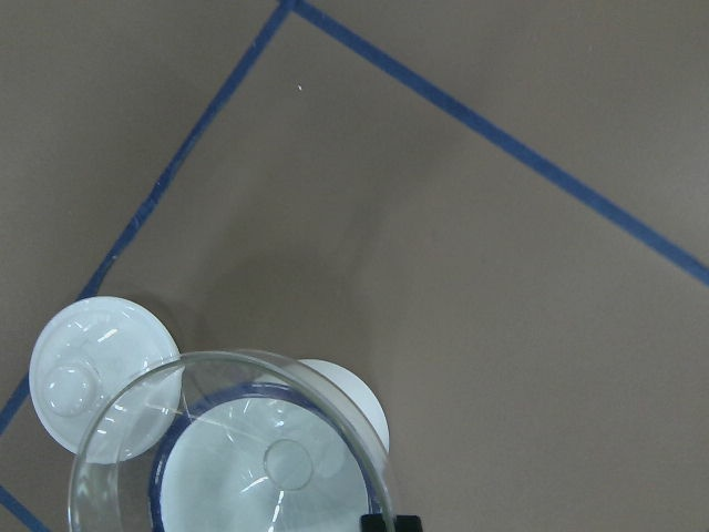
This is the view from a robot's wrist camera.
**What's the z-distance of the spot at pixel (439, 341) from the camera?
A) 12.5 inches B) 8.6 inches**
A

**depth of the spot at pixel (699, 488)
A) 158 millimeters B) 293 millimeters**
B

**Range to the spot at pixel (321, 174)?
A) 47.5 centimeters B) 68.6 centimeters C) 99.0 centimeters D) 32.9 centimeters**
D

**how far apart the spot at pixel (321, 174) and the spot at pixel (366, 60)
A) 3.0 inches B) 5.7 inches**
A

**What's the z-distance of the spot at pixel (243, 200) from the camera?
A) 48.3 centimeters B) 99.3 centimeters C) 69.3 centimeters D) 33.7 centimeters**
D

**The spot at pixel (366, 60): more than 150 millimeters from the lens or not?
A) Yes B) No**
A

